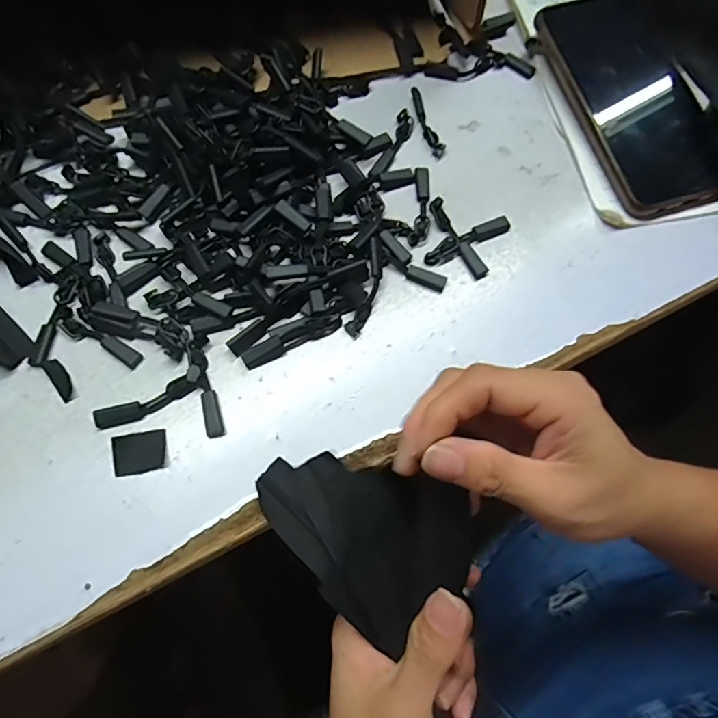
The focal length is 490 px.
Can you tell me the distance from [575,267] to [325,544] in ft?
0.70

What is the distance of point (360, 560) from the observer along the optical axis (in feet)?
0.70

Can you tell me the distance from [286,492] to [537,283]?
0.613ft

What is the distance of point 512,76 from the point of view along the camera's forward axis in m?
0.35

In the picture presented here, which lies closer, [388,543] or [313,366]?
[388,543]

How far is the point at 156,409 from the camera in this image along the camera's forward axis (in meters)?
0.26

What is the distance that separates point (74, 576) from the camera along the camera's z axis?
23.2 centimetres

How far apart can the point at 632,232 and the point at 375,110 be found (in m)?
0.18

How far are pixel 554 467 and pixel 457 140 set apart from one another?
232mm

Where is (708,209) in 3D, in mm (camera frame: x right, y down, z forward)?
(219, -94, 306)

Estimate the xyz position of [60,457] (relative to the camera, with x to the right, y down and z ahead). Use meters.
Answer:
(-0.153, 0.051, 0.251)

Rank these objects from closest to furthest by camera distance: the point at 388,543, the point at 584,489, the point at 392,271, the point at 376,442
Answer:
the point at 584,489 → the point at 388,543 → the point at 376,442 → the point at 392,271

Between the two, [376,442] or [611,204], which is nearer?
[376,442]

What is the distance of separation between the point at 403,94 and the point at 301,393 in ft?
0.73

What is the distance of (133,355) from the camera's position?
268mm

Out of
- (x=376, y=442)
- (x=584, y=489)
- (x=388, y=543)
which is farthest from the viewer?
(x=376, y=442)

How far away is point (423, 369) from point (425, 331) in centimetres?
2.4

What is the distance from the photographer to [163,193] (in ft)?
0.99

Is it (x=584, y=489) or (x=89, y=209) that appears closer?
(x=584, y=489)

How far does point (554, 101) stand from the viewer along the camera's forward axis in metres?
0.34

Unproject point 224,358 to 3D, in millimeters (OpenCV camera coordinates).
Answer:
(-75, 0, 272)

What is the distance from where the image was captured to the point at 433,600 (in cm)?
20.2

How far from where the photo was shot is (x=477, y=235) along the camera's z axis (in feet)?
0.98
